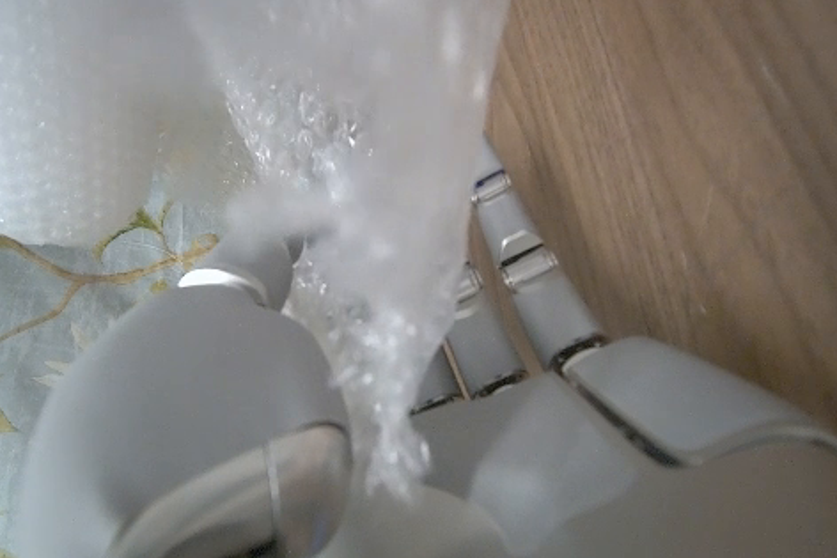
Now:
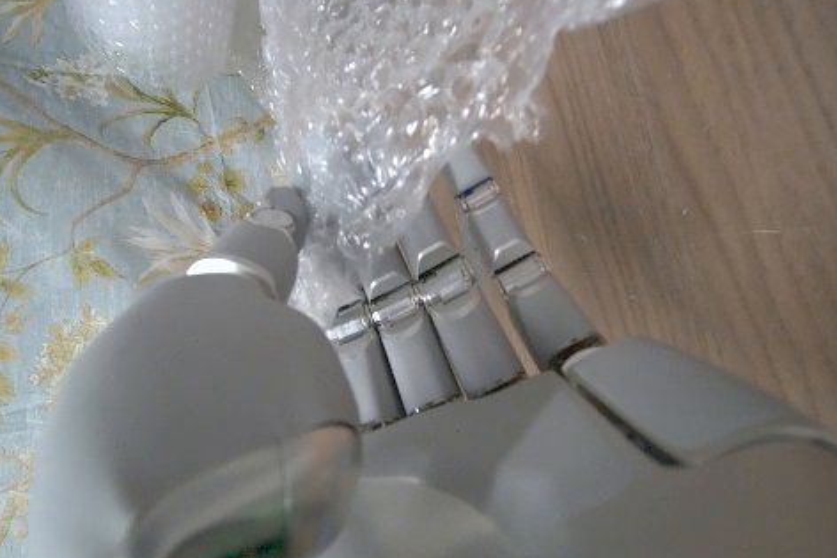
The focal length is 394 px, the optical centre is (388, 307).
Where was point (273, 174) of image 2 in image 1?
hidden
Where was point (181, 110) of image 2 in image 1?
[147, 221]
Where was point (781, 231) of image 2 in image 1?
out of view
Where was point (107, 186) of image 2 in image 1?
[30, 308]
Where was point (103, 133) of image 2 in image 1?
[45, 243]
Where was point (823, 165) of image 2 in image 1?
out of view
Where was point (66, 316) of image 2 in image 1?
out of view
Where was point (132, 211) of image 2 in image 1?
[53, 342]
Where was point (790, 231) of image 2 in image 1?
out of view
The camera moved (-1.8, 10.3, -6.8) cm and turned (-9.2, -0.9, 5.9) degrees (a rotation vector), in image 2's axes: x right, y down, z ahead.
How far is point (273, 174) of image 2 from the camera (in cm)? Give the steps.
Same point in image 1: hidden, so can't triangulate
Depth by eye ~ 54.4 cm
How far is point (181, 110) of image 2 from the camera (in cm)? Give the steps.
Same point in image 1: (147, 221)
Lens distortion: small, but non-square pixels can throw off triangulation
Depth by eye ~ 52.7 cm
